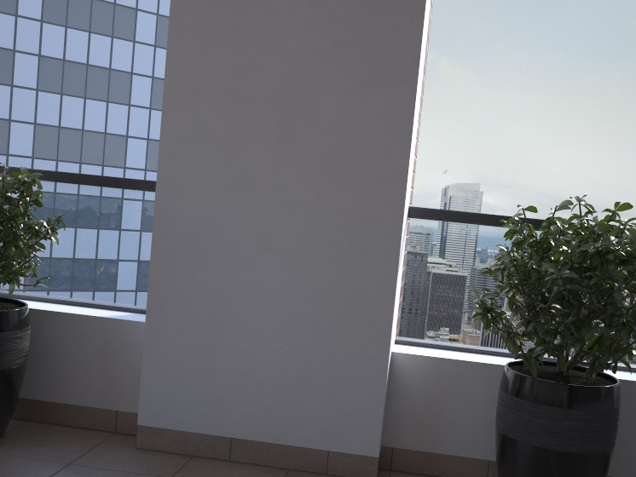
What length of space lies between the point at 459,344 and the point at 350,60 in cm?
128

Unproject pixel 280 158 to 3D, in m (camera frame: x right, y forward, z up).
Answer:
(-0.14, 2.99, 0.31)

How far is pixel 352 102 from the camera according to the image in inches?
115

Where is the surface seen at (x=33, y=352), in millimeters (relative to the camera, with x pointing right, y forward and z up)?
(-1237, 3349, -497)

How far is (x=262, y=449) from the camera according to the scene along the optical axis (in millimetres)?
3041

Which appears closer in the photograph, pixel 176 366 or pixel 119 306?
pixel 176 366

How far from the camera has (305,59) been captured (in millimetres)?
2956

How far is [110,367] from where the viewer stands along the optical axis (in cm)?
329

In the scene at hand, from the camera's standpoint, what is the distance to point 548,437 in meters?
2.55

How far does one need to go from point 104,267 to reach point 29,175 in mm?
520

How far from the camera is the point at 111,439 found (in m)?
3.21

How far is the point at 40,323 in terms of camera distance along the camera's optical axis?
334 centimetres

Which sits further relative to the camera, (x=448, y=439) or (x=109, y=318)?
(x=109, y=318)

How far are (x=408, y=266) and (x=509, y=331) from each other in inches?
26.1

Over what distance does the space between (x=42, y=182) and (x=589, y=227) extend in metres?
2.40

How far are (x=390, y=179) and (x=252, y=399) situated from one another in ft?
3.40

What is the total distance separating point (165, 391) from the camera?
3.10 meters

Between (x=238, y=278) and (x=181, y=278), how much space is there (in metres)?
0.24

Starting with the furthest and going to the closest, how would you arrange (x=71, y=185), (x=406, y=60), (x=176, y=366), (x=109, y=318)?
(x=71, y=185) > (x=109, y=318) > (x=176, y=366) > (x=406, y=60)

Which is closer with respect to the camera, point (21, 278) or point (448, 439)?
point (448, 439)

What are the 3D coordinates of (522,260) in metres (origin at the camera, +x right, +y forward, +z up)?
(0.72, 2.62, -0.08)

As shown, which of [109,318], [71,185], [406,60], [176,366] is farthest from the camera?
[71,185]

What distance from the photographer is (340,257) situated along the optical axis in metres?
2.96
